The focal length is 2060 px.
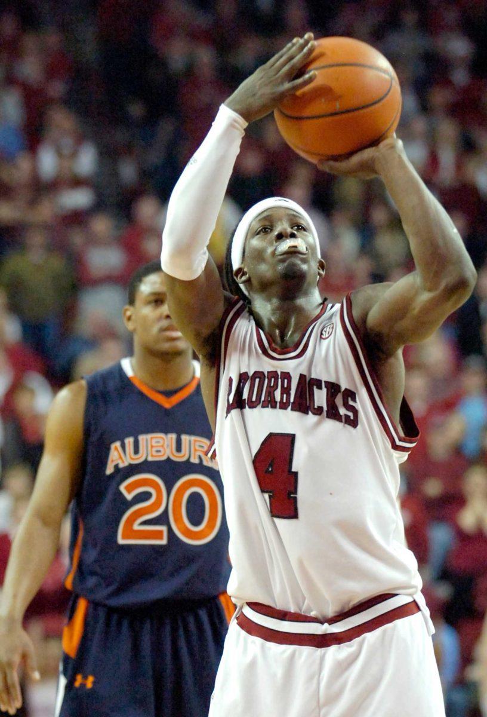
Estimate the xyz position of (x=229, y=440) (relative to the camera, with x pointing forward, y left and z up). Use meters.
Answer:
(6.25, 0.04, -0.25)

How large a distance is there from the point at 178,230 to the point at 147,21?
19854mm

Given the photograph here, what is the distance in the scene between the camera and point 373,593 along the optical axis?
587 cm

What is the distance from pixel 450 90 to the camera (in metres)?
25.2

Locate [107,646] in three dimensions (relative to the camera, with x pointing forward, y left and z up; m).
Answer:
(8.17, 0.54, -1.14)

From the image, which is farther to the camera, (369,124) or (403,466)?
(403,466)

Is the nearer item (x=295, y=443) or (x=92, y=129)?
(x=295, y=443)

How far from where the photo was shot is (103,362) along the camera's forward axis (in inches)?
650

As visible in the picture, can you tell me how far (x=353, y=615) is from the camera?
5887 millimetres

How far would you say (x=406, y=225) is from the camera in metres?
5.79

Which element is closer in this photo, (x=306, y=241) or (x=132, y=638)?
(x=306, y=241)

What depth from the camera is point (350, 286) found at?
1911cm

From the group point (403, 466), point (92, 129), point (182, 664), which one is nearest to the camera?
point (182, 664)

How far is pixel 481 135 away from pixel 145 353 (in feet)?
51.0

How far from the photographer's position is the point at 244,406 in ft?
20.5

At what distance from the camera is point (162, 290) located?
29.3ft

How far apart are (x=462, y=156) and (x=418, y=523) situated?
9.52 metres

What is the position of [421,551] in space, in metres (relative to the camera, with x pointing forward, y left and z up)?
(14.41, -1.24, -1.35)

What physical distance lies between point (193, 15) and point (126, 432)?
719 inches

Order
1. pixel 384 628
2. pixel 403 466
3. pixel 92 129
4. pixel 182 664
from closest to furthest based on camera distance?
pixel 384 628 < pixel 182 664 < pixel 403 466 < pixel 92 129

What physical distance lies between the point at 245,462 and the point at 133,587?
84.5 inches

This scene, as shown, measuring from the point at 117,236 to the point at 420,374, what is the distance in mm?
3599

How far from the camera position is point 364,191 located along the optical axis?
22219mm
